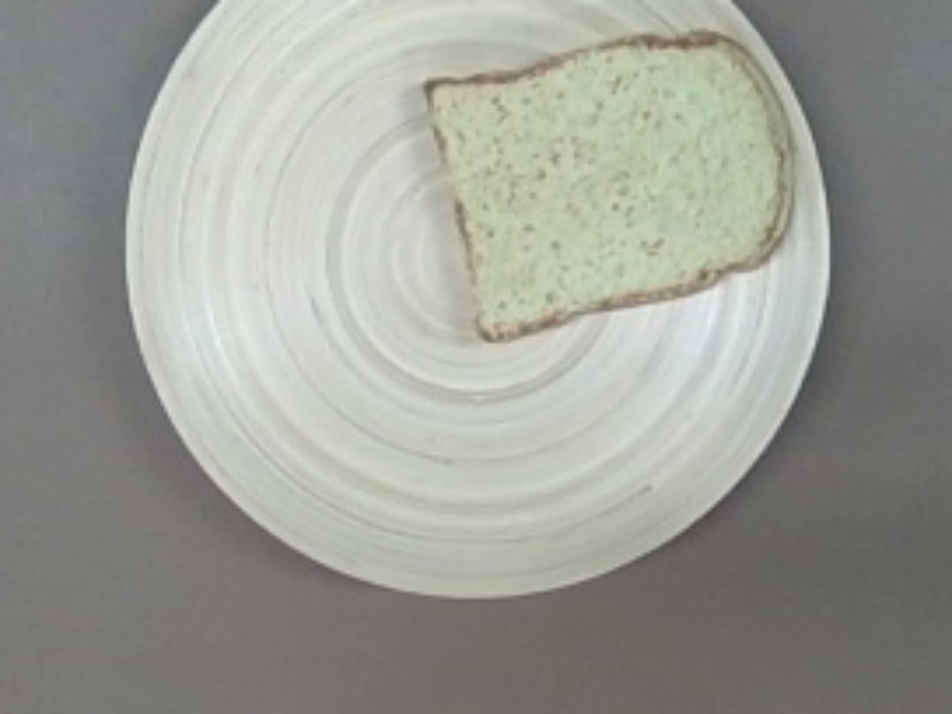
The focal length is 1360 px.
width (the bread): 14.4 cm.
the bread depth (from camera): 57.7 cm.
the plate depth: 61.5 cm.
